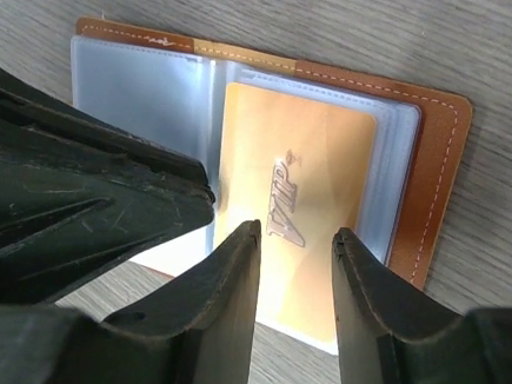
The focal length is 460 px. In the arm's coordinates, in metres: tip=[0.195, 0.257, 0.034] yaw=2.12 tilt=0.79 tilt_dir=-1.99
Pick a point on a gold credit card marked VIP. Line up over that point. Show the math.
Gold credit card marked VIP: at (294, 153)
Where the gripper would land: (305, 228)
Gap right in the image ≈ -0.004 m
Gap up in the image ≈ 0.025 m
Image right, in the arm's axes = (cos(yaw), sin(yaw)) = (cos(2.12), sin(2.12)) = (-0.522, 0.853)
Image up, in the arm's axes = (-sin(yaw), cos(yaw)) = (-0.853, -0.522)
Move = gap right · image right + gap up · image up = -0.004 · (-0.522, 0.853) + 0.025 · (-0.853, -0.522) = (-0.019, -0.016) m
New position = tip + move = (0.195, 0.257) + (-0.019, -0.016) = (0.176, 0.241) m
Length of the move = √((-0.019)² + (-0.016)²) = 0.025 m
Lined up before moving (within 0.02 m)? 0.025 ≥ 0.02, so no
